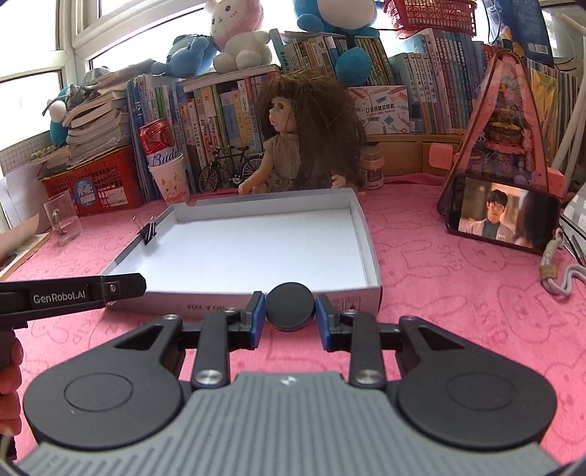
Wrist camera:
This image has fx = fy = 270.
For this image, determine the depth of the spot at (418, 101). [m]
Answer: 0.453 metres
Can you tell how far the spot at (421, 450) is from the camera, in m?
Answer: 0.032 metres
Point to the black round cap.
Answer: (290, 307)
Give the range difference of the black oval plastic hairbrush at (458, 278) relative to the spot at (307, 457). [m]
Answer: No black oval plastic hairbrush in view
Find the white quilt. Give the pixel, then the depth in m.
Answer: White quilt not visible
